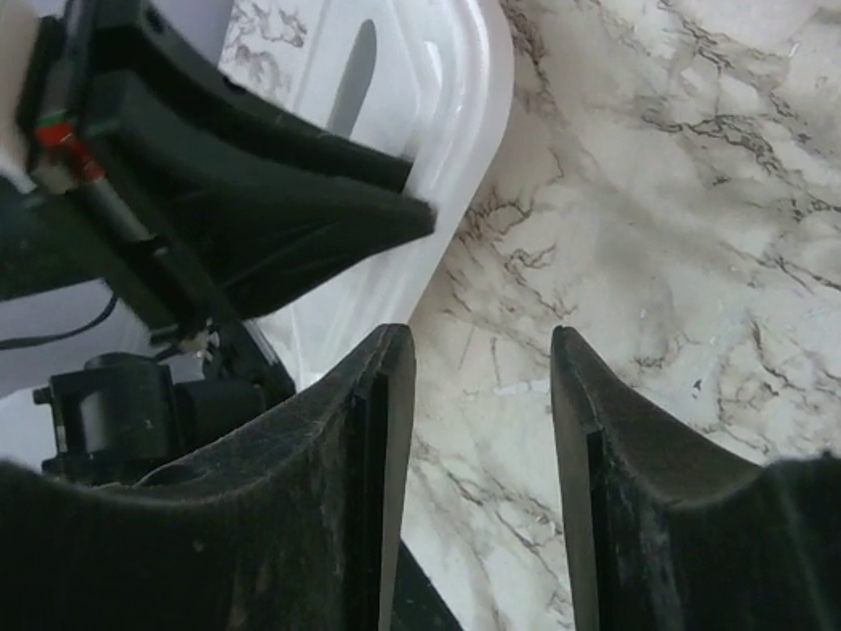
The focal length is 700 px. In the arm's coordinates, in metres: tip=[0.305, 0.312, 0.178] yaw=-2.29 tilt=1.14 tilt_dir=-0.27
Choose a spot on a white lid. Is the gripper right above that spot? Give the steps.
White lid: pixel (423, 42)
Going straight down, the gripper lands at: (785, 323)
Gap right in the picture: about -0.107 m
Gap up in the picture: about 0.114 m
Picture right, in the arm's axes = (cos(yaw), sin(yaw)) = (cos(-2.29), sin(-2.29)) = (-0.659, -0.752)
Picture up, in the arm's axes = (-sin(yaw), cos(yaw)) = (0.752, -0.659)
Move = gap right * picture right + gap up * picture up = -0.107 * (-0.659, -0.752) + 0.114 * (0.752, -0.659) = (0.156, 0.005) m
Goal = tip + move = (0.305, 0.312) + (0.156, 0.005) = (0.461, 0.317) m
Distance to move = sqrt(0.156^2 + 0.005^2) = 0.156 m
Lined up (within 0.02 m)? 0.156 >= 0.02, so no
